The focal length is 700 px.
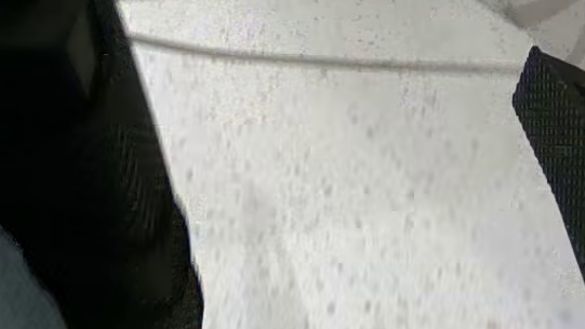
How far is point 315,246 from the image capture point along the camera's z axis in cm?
28.0

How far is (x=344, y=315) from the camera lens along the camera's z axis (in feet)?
0.854

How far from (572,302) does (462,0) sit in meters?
0.207

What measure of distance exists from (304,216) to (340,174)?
3.1 cm

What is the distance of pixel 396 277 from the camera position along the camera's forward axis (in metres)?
0.276

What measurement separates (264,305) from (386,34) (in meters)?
0.188

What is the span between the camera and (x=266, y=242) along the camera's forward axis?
0.277 metres

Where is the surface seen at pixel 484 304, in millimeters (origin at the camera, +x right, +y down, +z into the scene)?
(70, 51, 275)

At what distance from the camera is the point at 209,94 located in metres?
0.325

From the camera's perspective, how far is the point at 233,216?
0.926ft

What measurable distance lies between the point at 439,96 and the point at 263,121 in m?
0.095

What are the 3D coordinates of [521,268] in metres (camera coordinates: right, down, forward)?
(0.088, 0.040, 0.291)

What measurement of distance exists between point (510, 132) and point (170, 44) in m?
0.169

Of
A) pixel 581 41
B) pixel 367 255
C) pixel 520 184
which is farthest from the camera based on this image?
pixel 581 41

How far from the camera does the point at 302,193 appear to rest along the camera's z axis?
11.74 inches

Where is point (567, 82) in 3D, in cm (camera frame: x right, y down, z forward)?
(4.2, -1.3, 11.4)

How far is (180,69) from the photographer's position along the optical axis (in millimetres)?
329

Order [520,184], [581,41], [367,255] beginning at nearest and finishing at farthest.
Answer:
1. [367,255]
2. [520,184]
3. [581,41]

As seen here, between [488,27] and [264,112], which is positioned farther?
[488,27]

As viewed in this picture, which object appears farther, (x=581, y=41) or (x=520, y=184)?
(x=581, y=41)

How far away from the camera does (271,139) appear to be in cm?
31.6

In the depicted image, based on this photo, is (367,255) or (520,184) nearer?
(367,255)

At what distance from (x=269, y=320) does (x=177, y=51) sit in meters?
0.147
